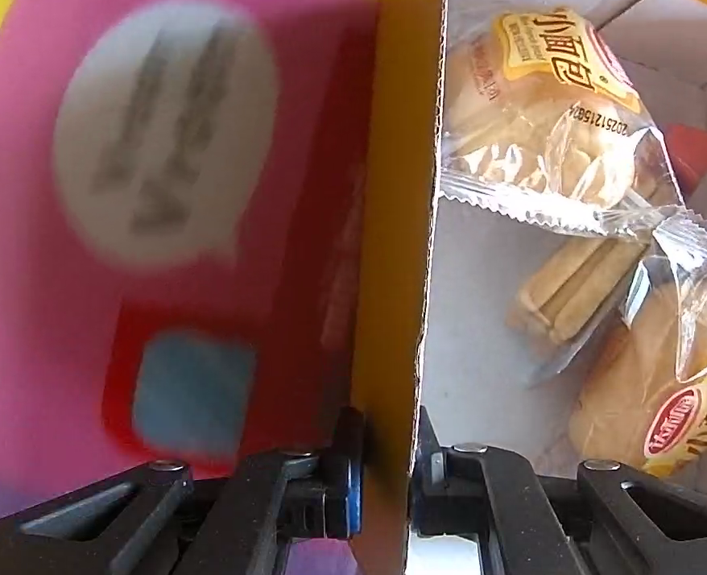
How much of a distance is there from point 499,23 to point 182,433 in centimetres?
15.3

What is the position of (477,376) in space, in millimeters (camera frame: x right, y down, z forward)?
(37, 27, 179)

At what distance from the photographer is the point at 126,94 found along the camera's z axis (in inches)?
6.96

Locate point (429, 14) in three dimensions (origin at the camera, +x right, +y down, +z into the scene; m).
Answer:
(0.016, -0.060, 0.121)

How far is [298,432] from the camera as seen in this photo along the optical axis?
184mm

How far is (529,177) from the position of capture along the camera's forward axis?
0.144 metres

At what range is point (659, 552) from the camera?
0.063m

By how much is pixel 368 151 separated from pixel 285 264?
1.72 inches

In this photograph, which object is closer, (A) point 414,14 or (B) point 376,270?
(A) point 414,14

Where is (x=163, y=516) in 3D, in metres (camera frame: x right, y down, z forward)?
(-0.028, 0.033, 0.080)

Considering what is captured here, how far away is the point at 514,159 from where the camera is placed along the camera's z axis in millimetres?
144

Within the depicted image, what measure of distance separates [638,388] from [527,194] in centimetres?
6.5

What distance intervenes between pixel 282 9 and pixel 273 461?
0.505 ft

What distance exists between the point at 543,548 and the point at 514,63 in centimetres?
12.5

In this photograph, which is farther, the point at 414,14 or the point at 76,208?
the point at 76,208

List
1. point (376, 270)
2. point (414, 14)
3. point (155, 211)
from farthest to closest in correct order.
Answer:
point (155, 211)
point (376, 270)
point (414, 14)

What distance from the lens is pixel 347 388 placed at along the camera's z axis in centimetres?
18.8

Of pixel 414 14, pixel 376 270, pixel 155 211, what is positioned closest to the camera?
pixel 414 14

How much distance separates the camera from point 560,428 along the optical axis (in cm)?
18.0

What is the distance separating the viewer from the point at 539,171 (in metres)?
0.144

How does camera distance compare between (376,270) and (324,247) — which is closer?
(376,270)

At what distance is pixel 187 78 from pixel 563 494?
16.2cm

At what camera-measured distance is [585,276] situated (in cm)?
16.0
